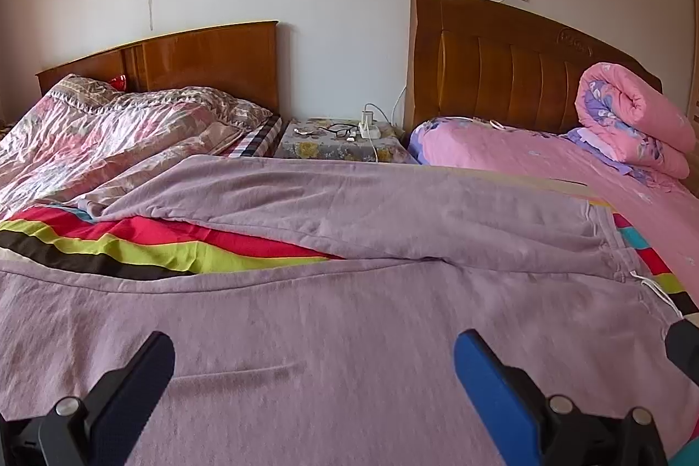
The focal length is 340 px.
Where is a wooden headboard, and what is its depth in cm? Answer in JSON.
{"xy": [482, 58], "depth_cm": 123.0}
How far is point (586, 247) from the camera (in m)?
0.355
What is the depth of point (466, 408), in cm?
20.7
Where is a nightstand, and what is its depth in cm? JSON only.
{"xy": [333, 140], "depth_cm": 132.2}
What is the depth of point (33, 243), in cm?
34.2
